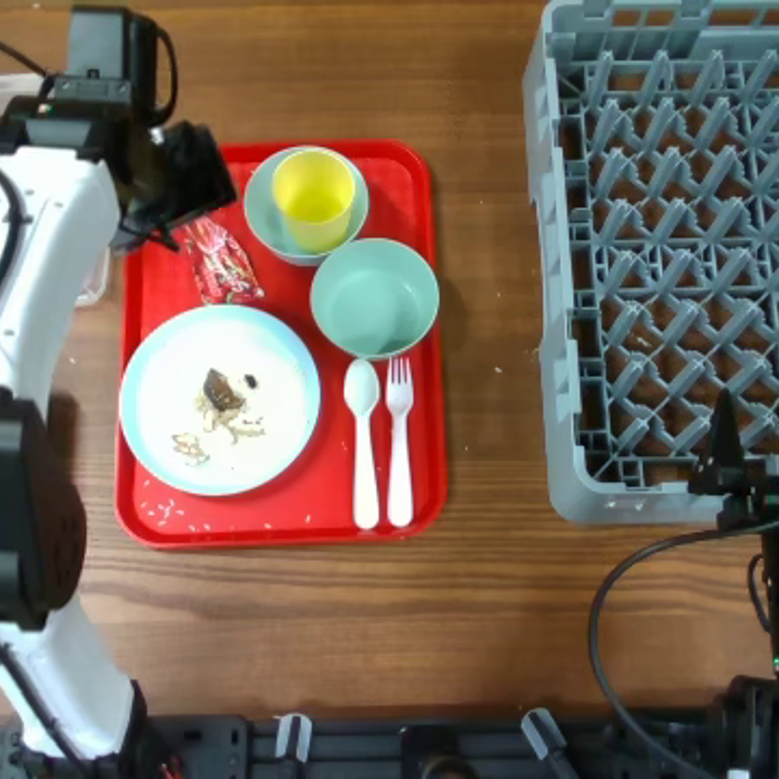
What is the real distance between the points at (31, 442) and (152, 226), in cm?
35.0
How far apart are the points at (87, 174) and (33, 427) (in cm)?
17.3
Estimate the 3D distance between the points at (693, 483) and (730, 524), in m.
0.040
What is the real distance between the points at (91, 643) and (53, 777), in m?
0.131
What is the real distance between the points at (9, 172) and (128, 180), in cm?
7.9
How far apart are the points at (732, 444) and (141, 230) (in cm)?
46.9
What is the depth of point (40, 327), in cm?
50.2
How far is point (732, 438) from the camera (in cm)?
70.6
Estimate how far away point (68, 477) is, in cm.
49.8
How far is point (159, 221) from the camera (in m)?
0.763
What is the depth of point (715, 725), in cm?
72.2
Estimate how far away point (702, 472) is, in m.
0.734
